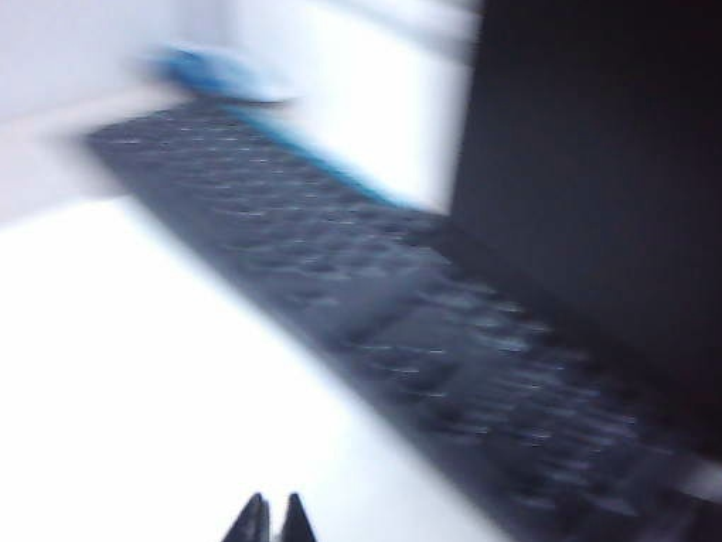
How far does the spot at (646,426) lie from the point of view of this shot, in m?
The depth is 0.303 meters.
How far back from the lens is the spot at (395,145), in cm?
Estimated at 56.7 centimeters.
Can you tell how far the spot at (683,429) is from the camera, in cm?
About 30.4 centimeters.
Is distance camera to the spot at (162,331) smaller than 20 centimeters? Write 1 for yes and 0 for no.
0
